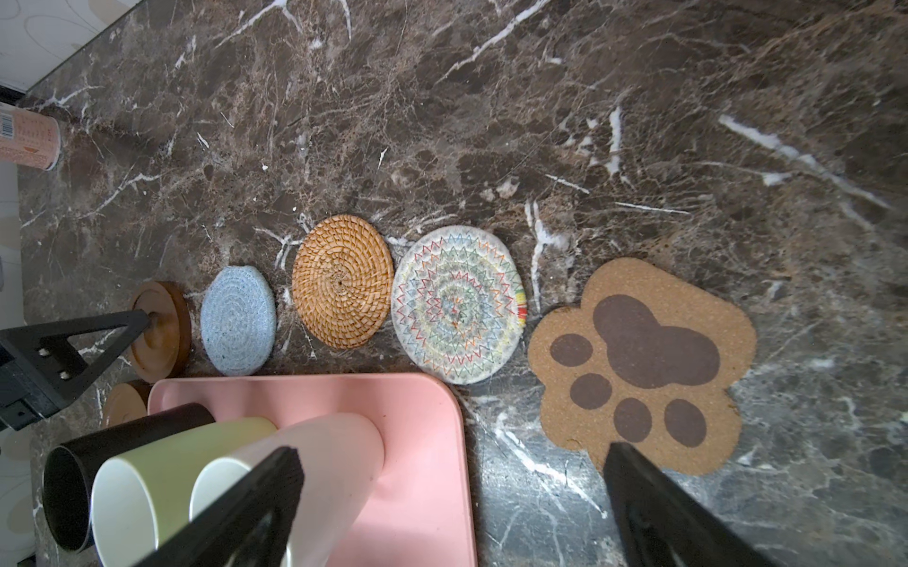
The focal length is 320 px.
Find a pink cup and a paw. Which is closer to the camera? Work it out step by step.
Pink cup: pixel (334, 451), depth ≈ 21.1 cm
Paw: pixel (640, 362), depth ≈ 19.0 cm
Comparison: 19.0 < 21.1
Closer: paw
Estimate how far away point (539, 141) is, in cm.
21.7
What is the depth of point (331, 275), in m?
0.276
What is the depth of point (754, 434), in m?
0.175
